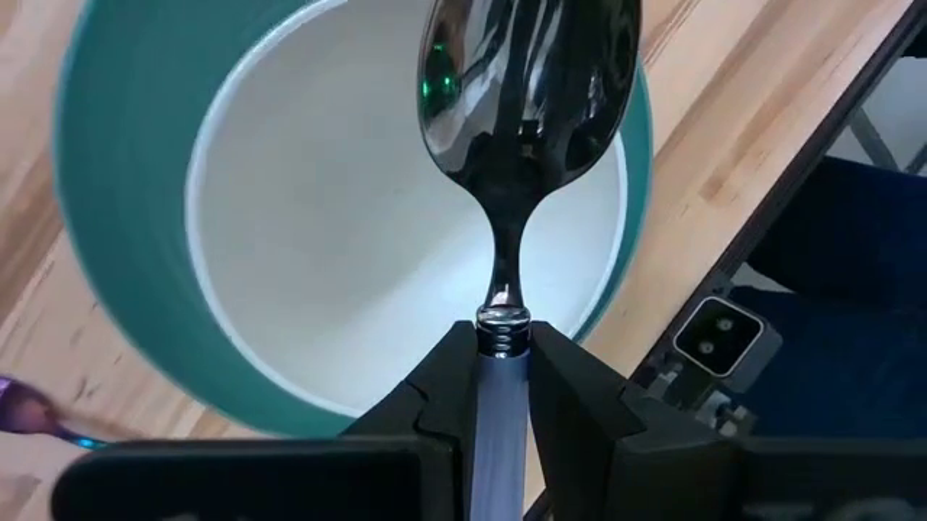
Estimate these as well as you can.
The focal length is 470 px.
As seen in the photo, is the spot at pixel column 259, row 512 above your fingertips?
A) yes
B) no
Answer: B
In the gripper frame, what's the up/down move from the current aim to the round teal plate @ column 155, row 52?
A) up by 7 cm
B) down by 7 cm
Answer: A
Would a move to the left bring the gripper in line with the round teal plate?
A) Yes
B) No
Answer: A
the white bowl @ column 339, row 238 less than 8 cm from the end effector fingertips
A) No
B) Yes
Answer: A
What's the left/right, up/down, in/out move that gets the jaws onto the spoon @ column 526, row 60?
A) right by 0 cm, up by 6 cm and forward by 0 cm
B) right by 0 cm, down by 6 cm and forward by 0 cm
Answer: A
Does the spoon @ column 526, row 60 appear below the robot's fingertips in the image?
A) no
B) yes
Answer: A
